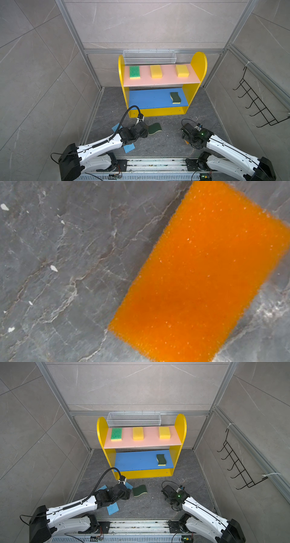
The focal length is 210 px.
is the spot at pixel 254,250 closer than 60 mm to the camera no
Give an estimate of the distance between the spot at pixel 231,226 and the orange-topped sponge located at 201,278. 35 mm
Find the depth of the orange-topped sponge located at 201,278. 126 mm
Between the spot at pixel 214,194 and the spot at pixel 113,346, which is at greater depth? the spot at pixel 113,346
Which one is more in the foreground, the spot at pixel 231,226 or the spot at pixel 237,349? the spot at pixel 231,226
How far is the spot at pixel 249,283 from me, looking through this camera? 118 mm
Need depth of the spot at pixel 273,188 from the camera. 129 mm
